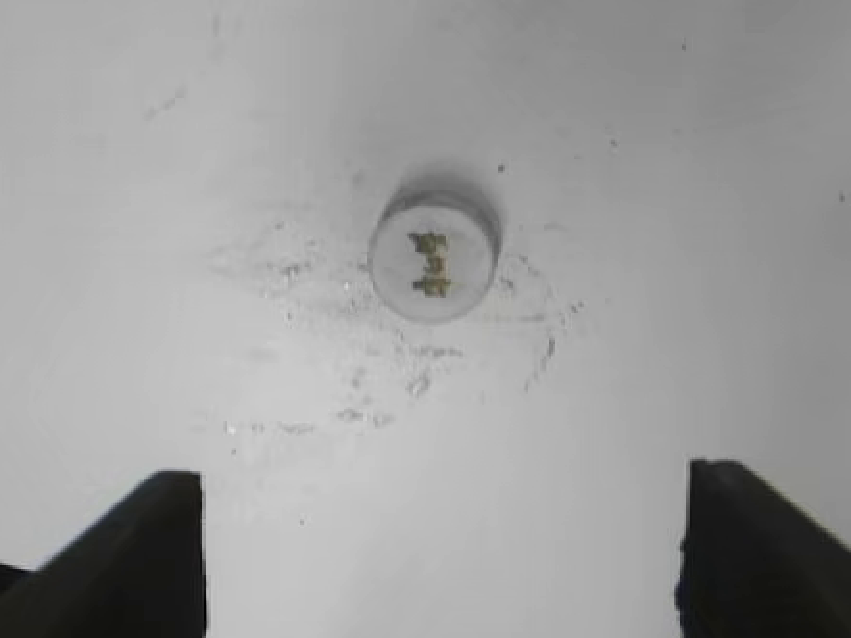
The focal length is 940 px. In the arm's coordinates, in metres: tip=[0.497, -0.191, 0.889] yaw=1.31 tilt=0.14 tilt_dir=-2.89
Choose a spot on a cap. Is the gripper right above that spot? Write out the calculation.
Cap: at (435, 252)
Going straight down, the gripper lands at: (467, 325)
Gap right in the image: about -0.007 m
Gap up in the image: about 0.017 m
Image right, in the arm's axes = (cos(yaw), sin(yaw)) = (cos(1.31), sin(1.31)) = (0.258, 0.966)
Image up, in the arm's axes = (-sin(yaw), cos(yaw)) = (-0.966, 0.258)
Move = gap right * image right + gap up * image up = -0.007 * (0.258, 0.966) + 0.017 * (-0.966, 0.258) = (-0.018, -0.002) m
Target = tip + move = (0.497, -0.191) + (-0.018, -0.002) = (0.479, -0.193) m
Length of the move = sqrt((-0.018)^2 + (-0.002)^2) = 0.018 m
Lined up (within 0.02 m)? 0.018 < 0.02, so yes
